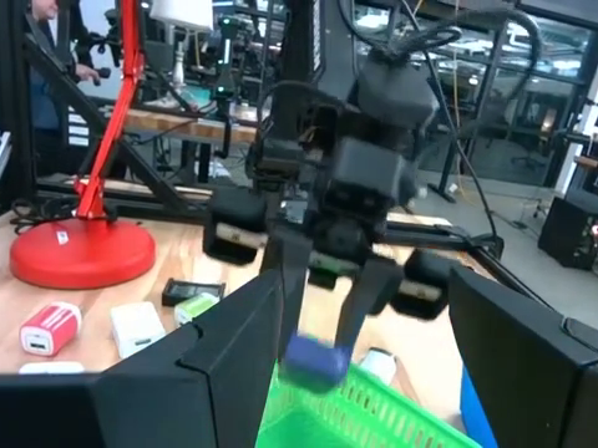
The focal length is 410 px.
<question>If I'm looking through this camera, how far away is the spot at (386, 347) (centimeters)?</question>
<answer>41.8 cm</answer>
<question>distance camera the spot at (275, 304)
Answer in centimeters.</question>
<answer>9.7 cm</answer>
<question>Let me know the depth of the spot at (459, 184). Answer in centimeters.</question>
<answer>476.5 cm</answer>
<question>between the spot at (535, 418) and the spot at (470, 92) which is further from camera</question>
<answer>the spot at (470, 92)</answer>
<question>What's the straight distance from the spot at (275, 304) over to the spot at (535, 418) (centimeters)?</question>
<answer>5.7 cm</answer>
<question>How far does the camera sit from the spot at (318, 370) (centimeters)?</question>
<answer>21.2 cm</answer>
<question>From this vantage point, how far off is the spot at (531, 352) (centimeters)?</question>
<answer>6.6 cm</answer>
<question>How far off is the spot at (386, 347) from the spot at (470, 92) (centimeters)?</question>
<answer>514.7 cm</answer>
